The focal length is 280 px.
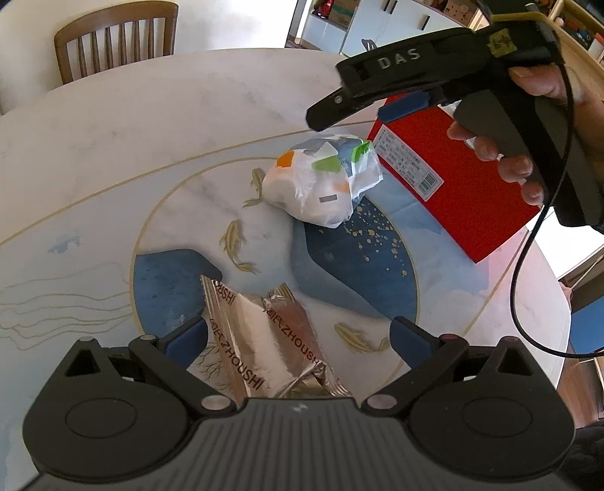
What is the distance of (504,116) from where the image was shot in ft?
0.42

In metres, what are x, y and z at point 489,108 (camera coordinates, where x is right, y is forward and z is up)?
(0.121, 0.134, 0.092)

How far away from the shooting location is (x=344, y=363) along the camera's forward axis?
0.20 m

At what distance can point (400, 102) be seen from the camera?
20.3cm

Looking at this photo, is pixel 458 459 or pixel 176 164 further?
pixel 176 164

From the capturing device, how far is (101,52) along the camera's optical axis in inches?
24.85

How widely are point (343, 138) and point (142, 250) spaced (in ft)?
0.67

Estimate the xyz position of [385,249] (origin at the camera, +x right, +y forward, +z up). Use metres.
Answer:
(0.083, 0.266, 0.003)

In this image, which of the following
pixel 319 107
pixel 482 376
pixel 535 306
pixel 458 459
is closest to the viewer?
pixel 458 459

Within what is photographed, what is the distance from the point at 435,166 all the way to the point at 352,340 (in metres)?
0.21

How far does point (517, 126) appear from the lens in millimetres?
124

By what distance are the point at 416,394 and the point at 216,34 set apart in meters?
1.30

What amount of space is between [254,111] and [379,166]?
0.18m

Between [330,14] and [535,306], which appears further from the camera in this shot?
[330,14]

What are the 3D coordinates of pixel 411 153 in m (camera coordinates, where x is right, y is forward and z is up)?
(0.128, 0.296, 0.115)

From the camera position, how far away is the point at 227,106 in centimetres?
32.3

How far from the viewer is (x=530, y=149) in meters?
0.12

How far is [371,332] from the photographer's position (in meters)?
0.22

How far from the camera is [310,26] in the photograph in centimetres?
225.5

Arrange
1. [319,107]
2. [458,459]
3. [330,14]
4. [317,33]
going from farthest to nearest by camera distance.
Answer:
1. [317,33]
2. [330,14]
3. [319,107]
4. [458,459]

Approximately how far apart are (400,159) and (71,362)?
34.8cm

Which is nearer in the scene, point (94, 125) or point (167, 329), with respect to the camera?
point (167, 329)

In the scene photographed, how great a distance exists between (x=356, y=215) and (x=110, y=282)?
0.23m
